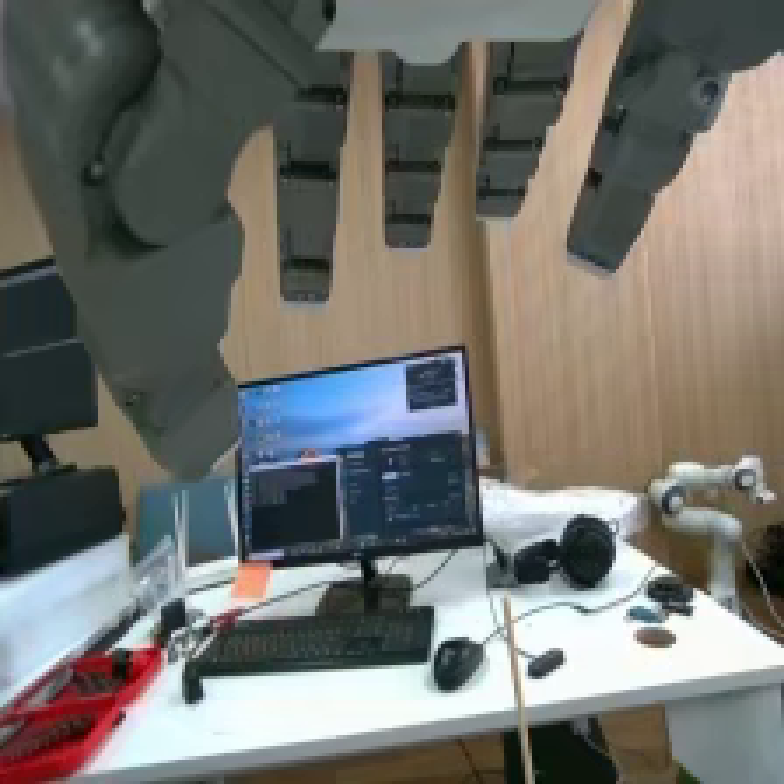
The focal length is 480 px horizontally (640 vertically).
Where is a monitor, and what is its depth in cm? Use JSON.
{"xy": [372, 460], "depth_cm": 104.9}
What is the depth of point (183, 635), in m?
0.98
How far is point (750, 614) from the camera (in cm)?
241.3
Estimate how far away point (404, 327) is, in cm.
266.0
